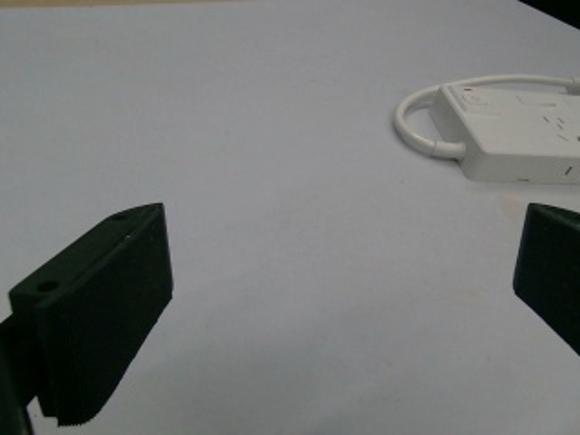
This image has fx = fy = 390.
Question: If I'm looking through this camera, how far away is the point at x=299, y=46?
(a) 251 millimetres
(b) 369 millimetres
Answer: b

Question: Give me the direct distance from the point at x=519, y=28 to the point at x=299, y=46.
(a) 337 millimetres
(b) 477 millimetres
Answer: a

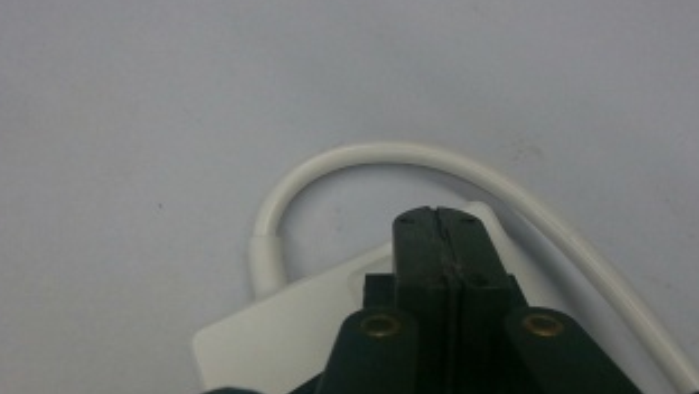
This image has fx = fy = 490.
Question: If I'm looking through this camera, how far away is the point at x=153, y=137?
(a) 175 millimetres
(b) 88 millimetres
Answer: a

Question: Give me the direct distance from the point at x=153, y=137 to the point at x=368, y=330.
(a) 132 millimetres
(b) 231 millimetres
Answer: a

